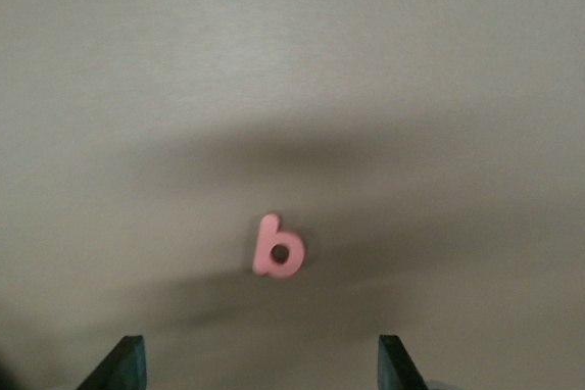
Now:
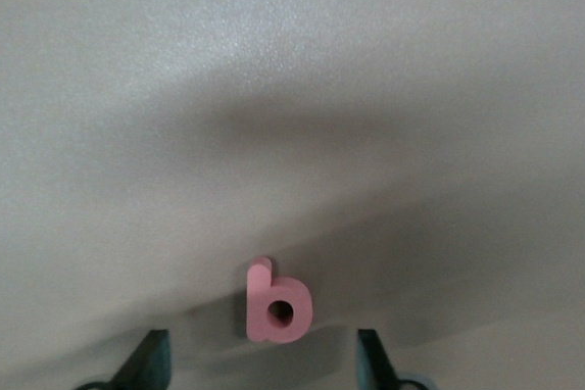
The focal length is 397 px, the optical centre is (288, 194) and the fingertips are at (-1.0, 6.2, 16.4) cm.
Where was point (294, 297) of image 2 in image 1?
[292, 243]
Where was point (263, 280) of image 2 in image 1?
[271, 227]
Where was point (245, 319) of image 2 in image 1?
[254, 254]
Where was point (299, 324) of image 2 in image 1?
[293, 264]
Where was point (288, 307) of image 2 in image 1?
[286, 250]
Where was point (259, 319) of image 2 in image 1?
[264, 256]
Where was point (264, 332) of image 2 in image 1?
[266, 266]
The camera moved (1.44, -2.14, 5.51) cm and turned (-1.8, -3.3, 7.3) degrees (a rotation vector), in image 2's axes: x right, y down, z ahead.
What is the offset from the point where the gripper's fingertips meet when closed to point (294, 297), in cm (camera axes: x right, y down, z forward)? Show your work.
Same point in image 1: (292, 243)
Lens distortion: small
Without the rotation = (292, 243) rotated by (1.8, 3.3, -7.3) degrees = (320, 228)
Parallax in y = 228 - 297 = -69 px
Pixels from centre = 228 - 194 = 34 px
Depth = (focal length * move down - pixels from centre * move ahead) / parallax = (397 * (-2.14) - 34 * 5.51) / (-69) = (-849.58 - 187.34) / (-69) = -1036.92 / (-69) = 15.0 cm
Right of the camera = (x - centre x) * depth / focal length = (294 - 288) * 15.0 / 397 = 0.2 cm
Down from the camera = (y - centre y) * depth / focal length = (297 - 194) * 15.0 / 397 = 3.9 cm
From the fingertips = (right, down, depth) - fingertips = (0.2, 3.9, 15.0) - (-1.0, 6.2, 16.4) = (1.2, -2.3, -1.4) cm
Between the fingers? no
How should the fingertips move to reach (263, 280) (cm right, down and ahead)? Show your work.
Same point in image 1: (271, 227)
Lens distortion: small
Without the rotation = (271, 227) rotated by (1.8, 3.3, -7.3) degrees = (297, 215)
Parallax in y = 215 - 280 = -65 px
Pixels from centre = 215 - 194 = 21 px
Depth = (focal length * move down - pixels from centre * move ahead) / parallax = (397 * (-2.14) - 21 * 5.51) / (-65) = (-849.58 - 115.71) / (-65) = -965.29 / (-65) = 14.9 cm
Right of the camera = (x - centre x) * depth / focal length = (263 - 288) * 14.9 / 397 = -0.9 cm
Down from the camera = (y - centre y) * depth / focal length = (280 - 194) * 14.9 / 397 = 3.2 cm
From the fingertips = (right, down, depth) - fingertips = (-0.9, 3.2, 14.9) - (-1.0, 6.2, 16.4) = (0.1, -3.0, -1.5) cm
Between the fingers? no
